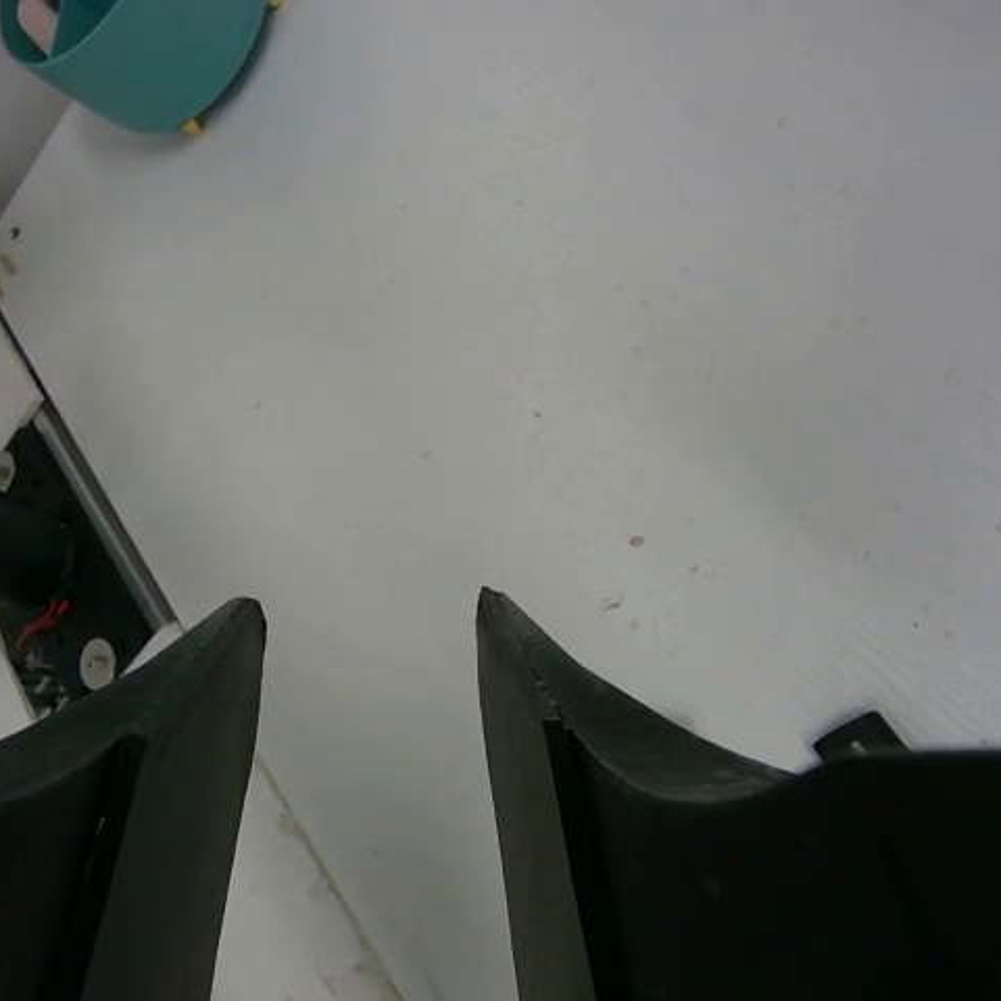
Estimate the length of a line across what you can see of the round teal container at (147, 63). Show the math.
Physical span ≈ 11.7 cm
Opposite edges: (28, 66), (240, 66)
Span in pixels = 240 - 28 = 212 px
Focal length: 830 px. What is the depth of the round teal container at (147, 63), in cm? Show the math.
Distance = focal length · physical span / span in pixels = 830 · 11.7 / 212 = 45.8 cm
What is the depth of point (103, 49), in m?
0.422
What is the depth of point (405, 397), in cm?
39.5
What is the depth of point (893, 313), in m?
0.288
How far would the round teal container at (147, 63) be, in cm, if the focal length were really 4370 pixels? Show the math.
Distance = focal length · physical span / span in pixels = 4370 · 11.7 / 212 = 241.2 cm
